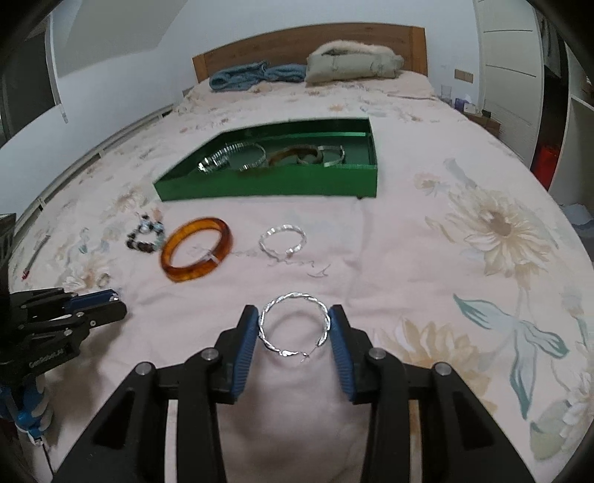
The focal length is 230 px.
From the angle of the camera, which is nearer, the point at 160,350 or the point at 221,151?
the point at 160,350

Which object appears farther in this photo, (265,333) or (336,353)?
(265,333)

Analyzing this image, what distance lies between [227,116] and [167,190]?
587mm

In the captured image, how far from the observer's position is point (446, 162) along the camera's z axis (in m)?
0.251

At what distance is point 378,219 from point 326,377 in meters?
0.140

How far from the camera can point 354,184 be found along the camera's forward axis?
212mm

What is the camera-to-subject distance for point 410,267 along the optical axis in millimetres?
152

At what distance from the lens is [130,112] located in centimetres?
134.4

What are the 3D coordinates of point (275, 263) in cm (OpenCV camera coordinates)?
(-1.5, 1.1, 17.8)

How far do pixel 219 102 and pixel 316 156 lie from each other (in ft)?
4.224

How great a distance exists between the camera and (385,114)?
1.555ft

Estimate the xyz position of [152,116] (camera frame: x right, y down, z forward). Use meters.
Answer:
(-1.355, -1.277, 1.596)

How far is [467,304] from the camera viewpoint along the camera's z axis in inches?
4.69

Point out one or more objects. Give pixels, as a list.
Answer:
- twisted silver hoop bangle (293, 324)

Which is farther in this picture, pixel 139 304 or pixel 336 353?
pixel 139 304

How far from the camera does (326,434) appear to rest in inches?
3.46

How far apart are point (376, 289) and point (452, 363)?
0.073 m

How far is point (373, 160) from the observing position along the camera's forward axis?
0.766ft
